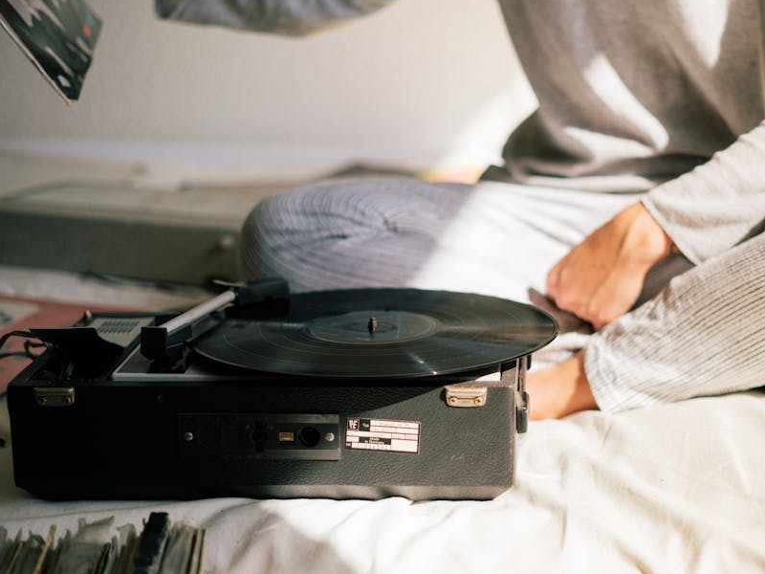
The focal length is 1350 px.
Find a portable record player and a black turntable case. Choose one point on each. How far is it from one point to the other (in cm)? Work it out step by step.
Portable record player: pixel (279, 398), depth ≈ 107.1 cm
Black turntable case: pixel (266, 436), depth ≈ 108.3 cm
Offset in the image plane ≈ 3.4 cm
Depth offset = 108.3 - 107.1 = 1.2 cm
Straight-line distance = √(offset in the image plane² + depth offset²) = √(3.4² + 1.2²) = 3.6 cm
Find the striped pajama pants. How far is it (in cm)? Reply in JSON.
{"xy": [682, 312], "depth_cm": 123.8}
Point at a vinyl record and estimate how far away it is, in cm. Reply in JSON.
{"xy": [379, 334], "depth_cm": 113.3}
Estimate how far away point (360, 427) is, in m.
1.08
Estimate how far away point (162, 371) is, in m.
1.08
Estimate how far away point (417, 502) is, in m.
1.11
